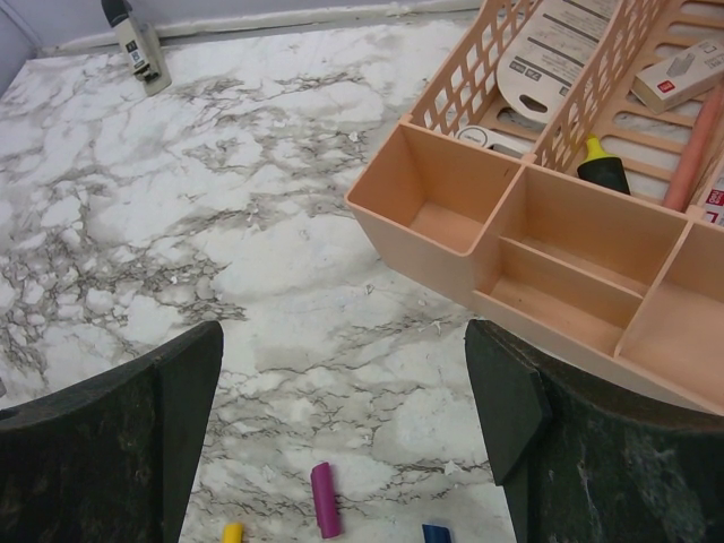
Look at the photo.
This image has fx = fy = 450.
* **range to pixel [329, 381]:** 31.2 cm
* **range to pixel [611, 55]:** 27.9 cm
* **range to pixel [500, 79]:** 33.2 cm
